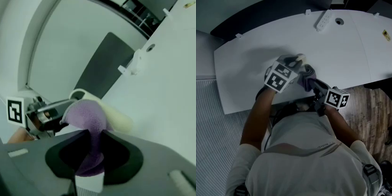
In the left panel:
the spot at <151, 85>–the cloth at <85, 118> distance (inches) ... 9.9
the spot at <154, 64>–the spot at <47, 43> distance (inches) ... 36.9
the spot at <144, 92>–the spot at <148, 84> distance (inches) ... 1.3
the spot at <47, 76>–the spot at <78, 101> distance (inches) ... 34.8
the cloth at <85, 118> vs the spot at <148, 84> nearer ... cloth at <85, 118>
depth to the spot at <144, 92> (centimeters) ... 23.9
